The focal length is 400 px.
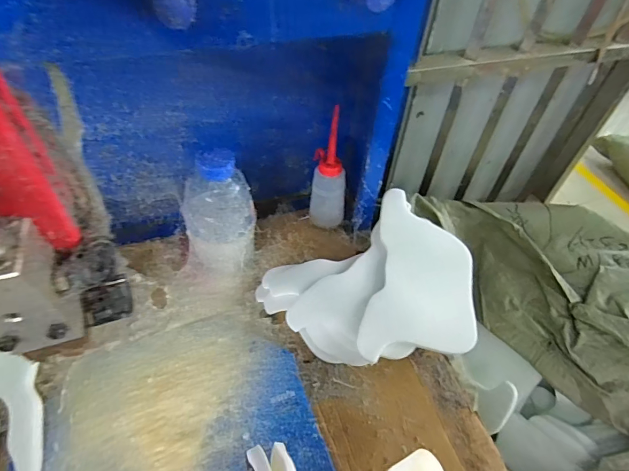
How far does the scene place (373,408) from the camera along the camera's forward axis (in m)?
0.442

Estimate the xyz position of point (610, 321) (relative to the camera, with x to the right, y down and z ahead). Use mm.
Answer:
(473, 137, 636)

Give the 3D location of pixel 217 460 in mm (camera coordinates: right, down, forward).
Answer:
(-97, 227, 400)

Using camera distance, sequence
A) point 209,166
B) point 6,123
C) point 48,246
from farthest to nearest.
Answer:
point 209,166
point 48,246
point 6,123

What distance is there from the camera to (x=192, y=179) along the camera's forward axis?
0.462m

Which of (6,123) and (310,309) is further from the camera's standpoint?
(310,309)

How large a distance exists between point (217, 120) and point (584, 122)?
75.1 cm

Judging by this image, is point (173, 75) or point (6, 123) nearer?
point (6, 123)

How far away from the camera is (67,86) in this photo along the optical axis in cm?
31.9

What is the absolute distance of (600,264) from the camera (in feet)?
2.331

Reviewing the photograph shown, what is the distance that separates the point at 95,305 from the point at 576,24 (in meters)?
0.789

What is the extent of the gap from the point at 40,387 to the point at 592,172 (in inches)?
80.42

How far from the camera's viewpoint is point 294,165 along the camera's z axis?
2.014 ft

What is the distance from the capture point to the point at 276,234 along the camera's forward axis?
1.947 feet

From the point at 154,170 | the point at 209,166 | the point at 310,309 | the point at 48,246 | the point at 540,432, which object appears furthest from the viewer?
the point at 540,432

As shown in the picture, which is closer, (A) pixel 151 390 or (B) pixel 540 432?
(A) pixel 151 390

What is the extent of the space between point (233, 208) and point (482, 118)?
538mm

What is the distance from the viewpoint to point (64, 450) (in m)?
0.397

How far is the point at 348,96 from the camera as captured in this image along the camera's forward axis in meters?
0.557

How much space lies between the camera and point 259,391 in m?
0.444

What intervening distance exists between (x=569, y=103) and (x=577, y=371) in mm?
509

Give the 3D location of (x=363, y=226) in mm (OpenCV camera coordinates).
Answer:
(75, -14, 613)

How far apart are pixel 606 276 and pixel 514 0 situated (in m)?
0.469
